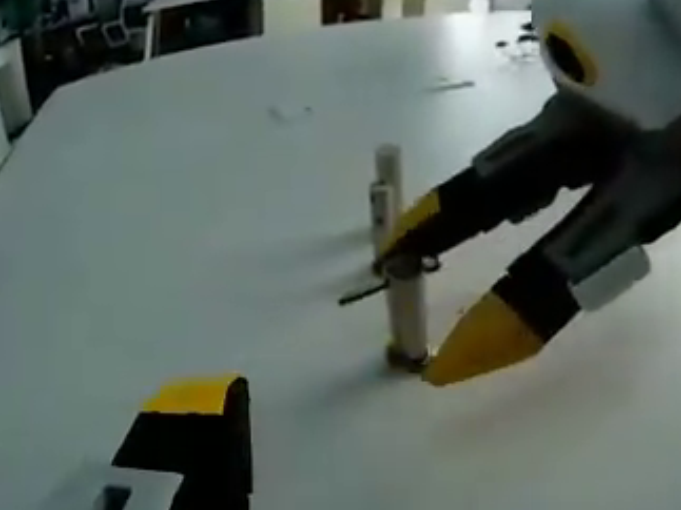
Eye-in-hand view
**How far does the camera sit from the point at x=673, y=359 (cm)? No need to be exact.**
About 20 cm.

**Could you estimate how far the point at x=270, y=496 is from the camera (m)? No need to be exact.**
About 0.19 m.

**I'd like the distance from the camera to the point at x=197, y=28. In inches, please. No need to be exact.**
Approximately 174 in.

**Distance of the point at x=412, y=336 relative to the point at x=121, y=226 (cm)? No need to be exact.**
I'd say 29 cm.

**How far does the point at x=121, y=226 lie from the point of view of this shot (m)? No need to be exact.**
Looks like 0.37 m.

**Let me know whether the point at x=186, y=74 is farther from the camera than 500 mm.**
yes

